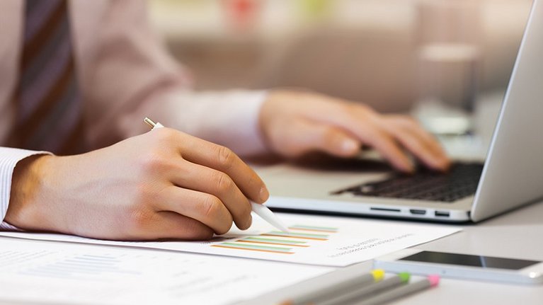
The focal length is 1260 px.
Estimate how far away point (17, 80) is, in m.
1.20
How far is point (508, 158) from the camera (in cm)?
90.7
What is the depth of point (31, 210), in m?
0.86
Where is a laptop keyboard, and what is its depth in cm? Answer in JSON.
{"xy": [424, 184], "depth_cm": 105.0}
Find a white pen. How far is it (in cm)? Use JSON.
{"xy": [253, 205], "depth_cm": 85.6}
